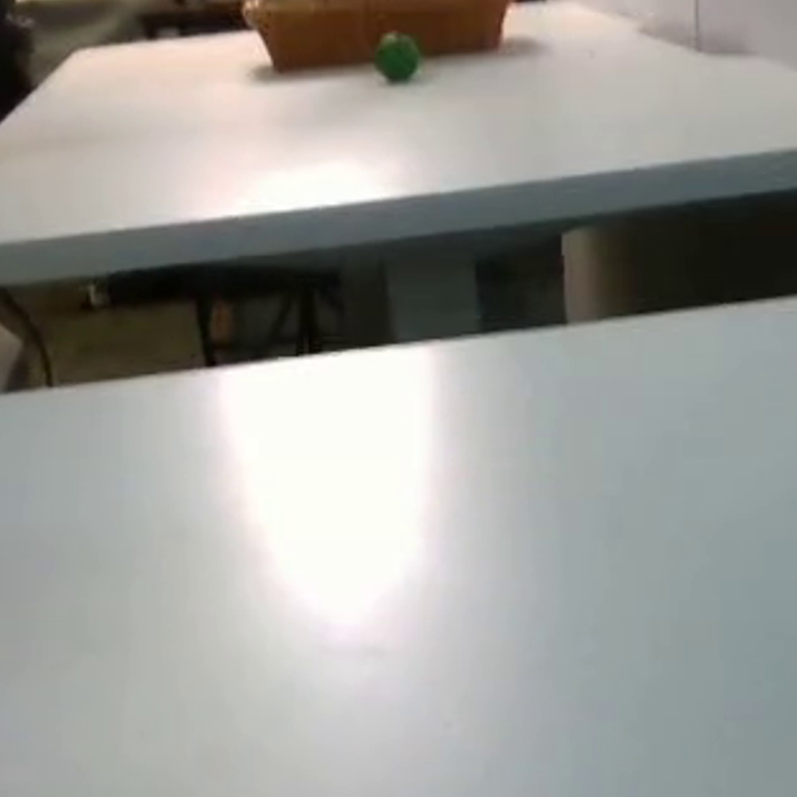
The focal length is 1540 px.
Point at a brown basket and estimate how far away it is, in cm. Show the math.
Position in the image: (451, 16)
Edge pixels: (261, 35), (503, 12)
Span in the image = sqrt((503 - 261)^2 + (35 - 12)^2) = 243 px
True span: about 25.8 cm
Depth = focal length * true span / span in the image = 1540 * 25.8 / 243 = 163.5 cm
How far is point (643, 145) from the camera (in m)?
1.036
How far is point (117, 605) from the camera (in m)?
0.441
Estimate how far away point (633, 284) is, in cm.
131.8
